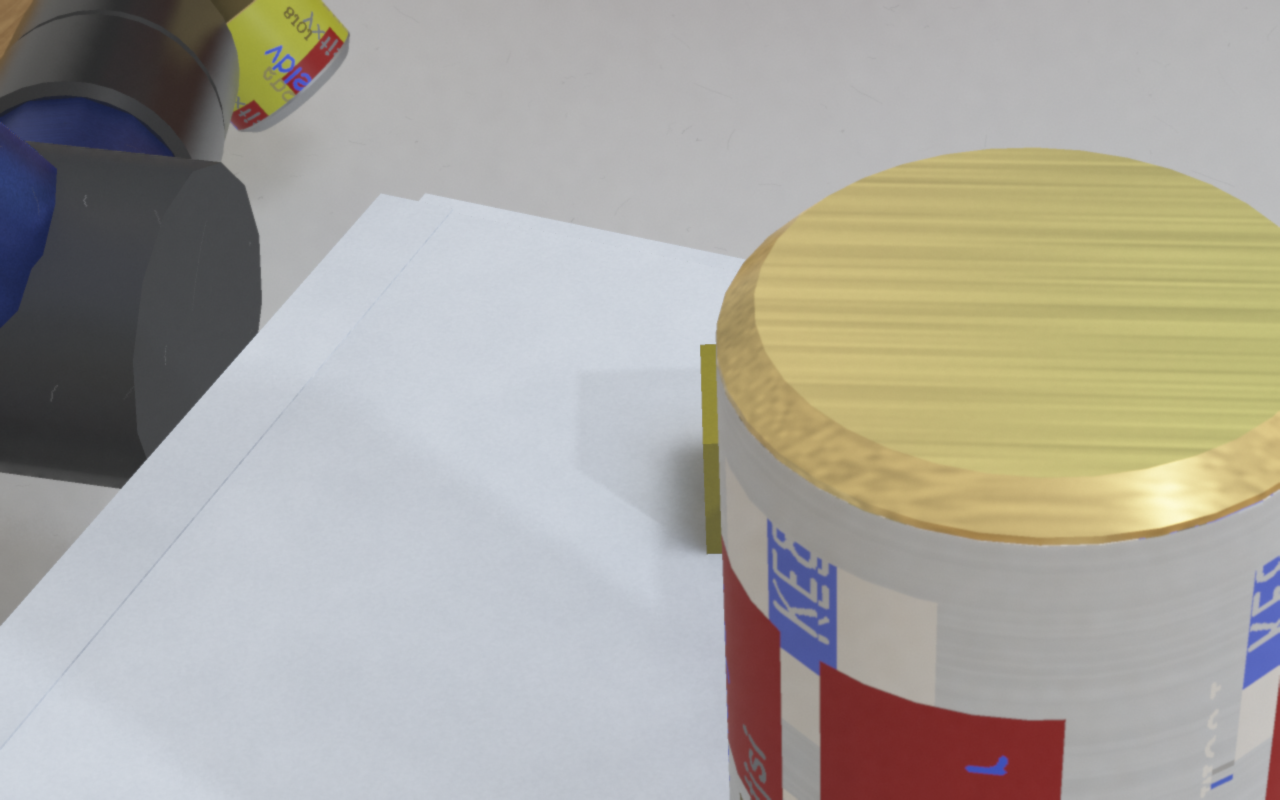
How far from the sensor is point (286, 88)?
41.01 inches

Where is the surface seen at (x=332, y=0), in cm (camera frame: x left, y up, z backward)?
(12.7, 16.6, -124.4)

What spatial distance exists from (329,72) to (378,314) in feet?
1.776

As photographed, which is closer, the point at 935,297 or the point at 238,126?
the point at 935,297

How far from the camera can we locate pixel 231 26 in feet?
3.385

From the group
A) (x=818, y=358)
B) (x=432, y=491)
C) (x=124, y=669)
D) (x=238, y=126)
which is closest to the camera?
(x=818, y=358)

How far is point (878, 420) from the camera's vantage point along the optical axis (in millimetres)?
291

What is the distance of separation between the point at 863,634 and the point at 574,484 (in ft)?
0.610

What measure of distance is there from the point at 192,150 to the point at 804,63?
0.418 metres

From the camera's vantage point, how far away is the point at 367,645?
452 millimetres

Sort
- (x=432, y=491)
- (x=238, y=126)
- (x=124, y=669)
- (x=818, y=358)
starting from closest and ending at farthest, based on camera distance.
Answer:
(x=818, y=358) < (x=124, y=669) < (x=432, y=491) < (x=238, y=126)

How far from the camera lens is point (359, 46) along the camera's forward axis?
1.213 m

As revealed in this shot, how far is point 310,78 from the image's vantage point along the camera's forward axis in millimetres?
1043

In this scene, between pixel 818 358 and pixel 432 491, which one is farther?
pixel 432 491

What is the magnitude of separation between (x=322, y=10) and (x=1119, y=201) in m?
0.760

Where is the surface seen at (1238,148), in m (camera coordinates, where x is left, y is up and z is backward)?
(-0.225, 0.094, -1.127)

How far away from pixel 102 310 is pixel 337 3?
55.4 cm

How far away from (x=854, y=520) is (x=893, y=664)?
0.017m

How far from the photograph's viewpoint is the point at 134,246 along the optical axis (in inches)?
27.95

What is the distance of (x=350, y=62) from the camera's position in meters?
1.203

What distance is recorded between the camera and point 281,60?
3.407ft

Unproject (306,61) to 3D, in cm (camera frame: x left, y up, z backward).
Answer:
(11.6, 11.7, -104.2)

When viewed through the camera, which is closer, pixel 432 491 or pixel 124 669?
pixel 124 669
